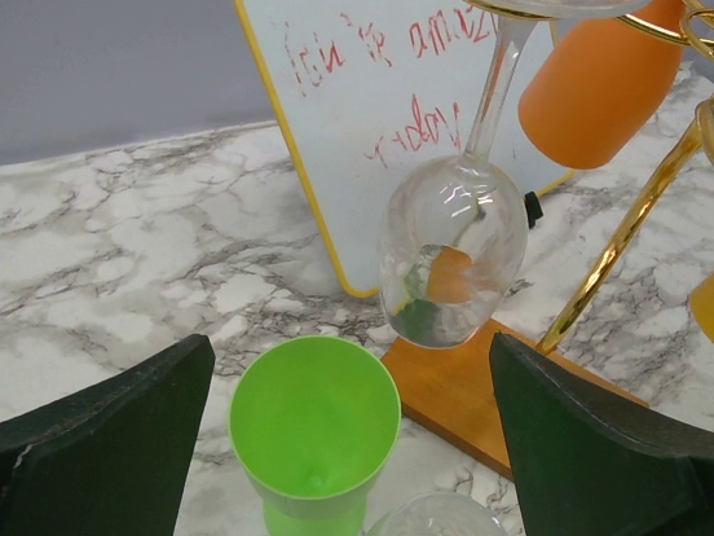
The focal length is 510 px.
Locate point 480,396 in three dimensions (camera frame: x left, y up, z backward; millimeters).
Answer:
(-102, -106, -412)

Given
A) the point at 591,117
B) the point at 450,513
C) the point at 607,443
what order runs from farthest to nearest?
the point at 591,117
the point at 450,513
the point at 607,443

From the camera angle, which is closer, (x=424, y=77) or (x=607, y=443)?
(x=607, y=443)

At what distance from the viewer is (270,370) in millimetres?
269

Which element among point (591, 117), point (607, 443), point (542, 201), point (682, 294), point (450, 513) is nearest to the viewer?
point (607, 443)

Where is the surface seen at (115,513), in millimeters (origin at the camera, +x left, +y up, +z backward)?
(45, -45, -93)

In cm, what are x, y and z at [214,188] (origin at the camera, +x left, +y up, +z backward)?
(16.0, 8.9, -57.7)

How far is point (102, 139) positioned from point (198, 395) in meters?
0.568

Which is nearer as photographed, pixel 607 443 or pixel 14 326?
pixel 607 443

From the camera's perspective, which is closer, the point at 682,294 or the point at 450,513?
the point at 450,513

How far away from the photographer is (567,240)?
565 millimetres

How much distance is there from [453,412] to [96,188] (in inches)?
17.54

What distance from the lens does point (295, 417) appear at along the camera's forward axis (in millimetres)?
302

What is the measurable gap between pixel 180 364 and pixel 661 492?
0.342ft

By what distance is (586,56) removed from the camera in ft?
0.971

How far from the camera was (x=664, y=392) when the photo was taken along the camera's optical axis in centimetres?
44.8

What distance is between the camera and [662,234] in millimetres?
584

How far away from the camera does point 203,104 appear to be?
623mm

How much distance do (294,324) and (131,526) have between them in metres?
0.369

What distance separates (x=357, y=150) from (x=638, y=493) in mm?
403

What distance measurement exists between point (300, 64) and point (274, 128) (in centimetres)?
25.4

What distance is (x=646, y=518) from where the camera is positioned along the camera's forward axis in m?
0.063

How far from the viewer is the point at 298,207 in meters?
0.566
